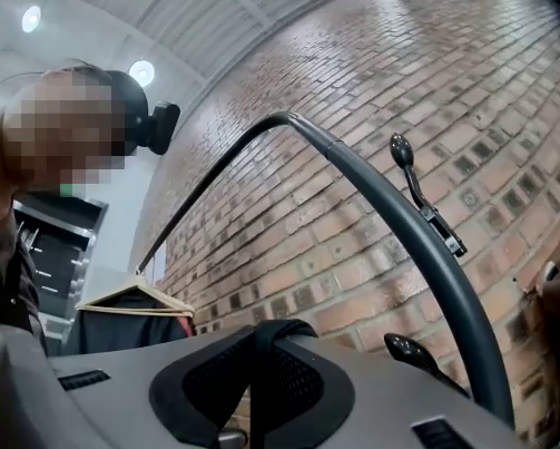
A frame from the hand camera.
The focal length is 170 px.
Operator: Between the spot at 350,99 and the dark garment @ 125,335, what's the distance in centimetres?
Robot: 115.8
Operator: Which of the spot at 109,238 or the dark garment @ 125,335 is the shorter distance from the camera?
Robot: dark garment @ 125,335
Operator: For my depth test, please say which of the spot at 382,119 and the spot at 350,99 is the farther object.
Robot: spot at 350,99
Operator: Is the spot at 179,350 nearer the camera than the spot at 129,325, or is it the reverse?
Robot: spot at 179,350
